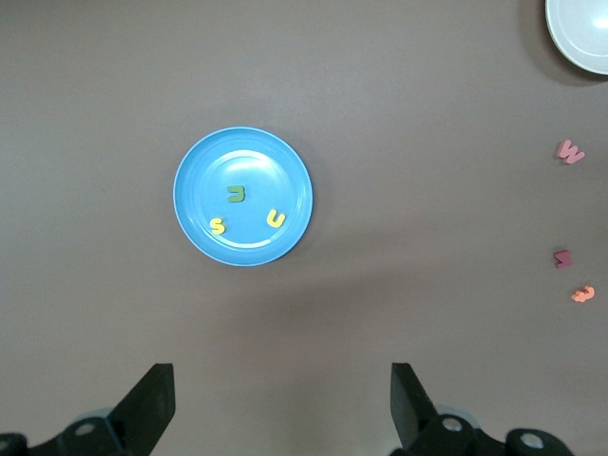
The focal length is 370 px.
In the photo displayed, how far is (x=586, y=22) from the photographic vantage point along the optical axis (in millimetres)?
489

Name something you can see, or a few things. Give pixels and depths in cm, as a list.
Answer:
- blue plate (258,160): 52.9 cm

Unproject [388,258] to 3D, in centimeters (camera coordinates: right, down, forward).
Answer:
(12.3, 4.0, 55.9)

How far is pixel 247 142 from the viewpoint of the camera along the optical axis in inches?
20.51

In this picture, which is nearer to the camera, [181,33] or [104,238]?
[181,33]

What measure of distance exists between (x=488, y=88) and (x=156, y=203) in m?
0.507

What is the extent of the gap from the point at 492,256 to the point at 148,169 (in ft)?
1.741

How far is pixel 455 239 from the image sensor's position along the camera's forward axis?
552 mm

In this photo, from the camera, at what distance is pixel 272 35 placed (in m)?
0.503

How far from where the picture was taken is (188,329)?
584 mm

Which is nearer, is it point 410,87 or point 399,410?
point 399,410

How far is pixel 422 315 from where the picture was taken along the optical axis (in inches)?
22.62

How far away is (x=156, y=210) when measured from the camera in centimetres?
55.0

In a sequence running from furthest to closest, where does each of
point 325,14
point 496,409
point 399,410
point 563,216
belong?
1. point 496,409
2. point 563,216
3. point 325,14
4. point 399,410

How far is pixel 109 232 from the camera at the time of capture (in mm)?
557

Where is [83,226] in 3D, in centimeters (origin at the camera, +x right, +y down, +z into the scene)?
(-34.1, -0.9, 55.6)

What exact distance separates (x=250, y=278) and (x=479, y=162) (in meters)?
0.380

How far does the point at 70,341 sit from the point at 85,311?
0.060 meters
